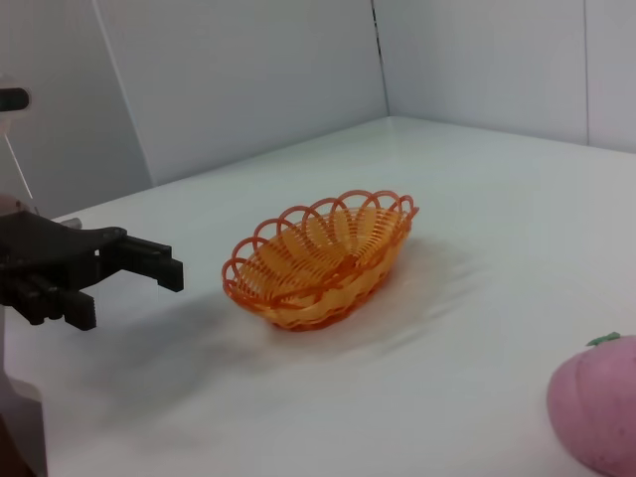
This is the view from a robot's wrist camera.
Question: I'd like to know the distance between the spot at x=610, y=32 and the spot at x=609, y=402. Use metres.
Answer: Roughly 0.458 metres

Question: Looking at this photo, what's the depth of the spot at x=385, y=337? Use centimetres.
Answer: Roughly 38.9 centimetres

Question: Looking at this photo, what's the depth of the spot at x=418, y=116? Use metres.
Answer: Roughly 0.920 metres

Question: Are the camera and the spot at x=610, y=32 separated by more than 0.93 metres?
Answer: No

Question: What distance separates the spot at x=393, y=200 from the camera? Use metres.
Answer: Roughly 0.611 metres

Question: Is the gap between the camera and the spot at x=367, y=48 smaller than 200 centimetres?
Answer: Yes

